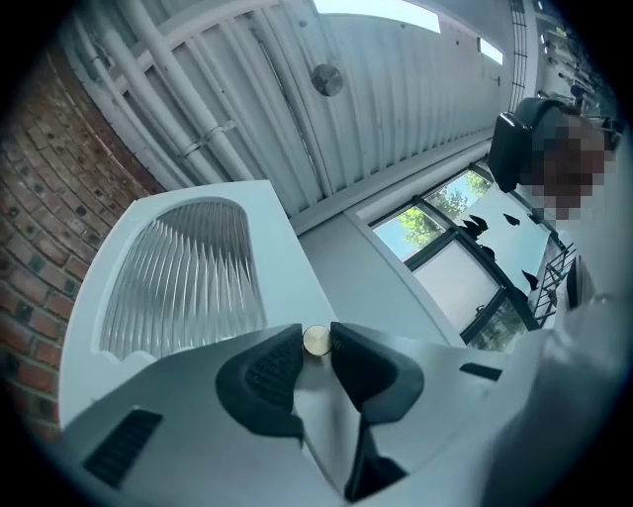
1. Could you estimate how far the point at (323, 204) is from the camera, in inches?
Roughly 67.1 in.
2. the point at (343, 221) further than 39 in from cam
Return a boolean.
true
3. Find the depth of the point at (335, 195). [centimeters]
I'd say 172.8 cm.
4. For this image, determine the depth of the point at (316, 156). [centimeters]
132.7 cm from the camera.
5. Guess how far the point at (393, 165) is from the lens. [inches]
Roughly 68.6 in from the viewpoint.
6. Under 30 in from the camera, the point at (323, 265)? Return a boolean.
false
